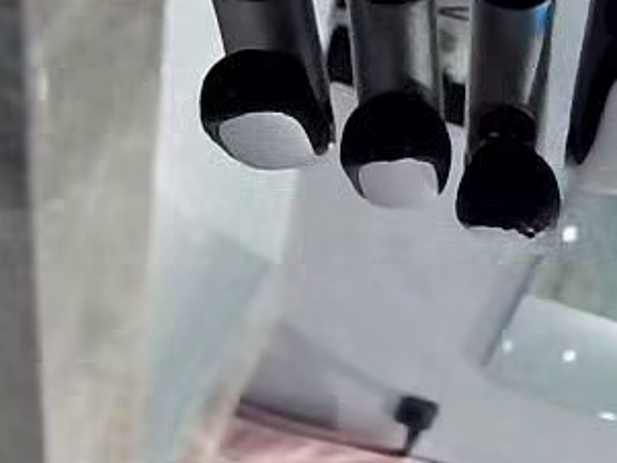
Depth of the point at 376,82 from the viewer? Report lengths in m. 0.124 m.
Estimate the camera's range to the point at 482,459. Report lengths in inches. 35.9 in.
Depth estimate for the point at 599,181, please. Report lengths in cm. 11.5 cm.
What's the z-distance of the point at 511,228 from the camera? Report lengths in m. 0.117 m.
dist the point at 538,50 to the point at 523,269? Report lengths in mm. 713 mm.
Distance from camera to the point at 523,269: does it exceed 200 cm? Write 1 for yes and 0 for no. 0
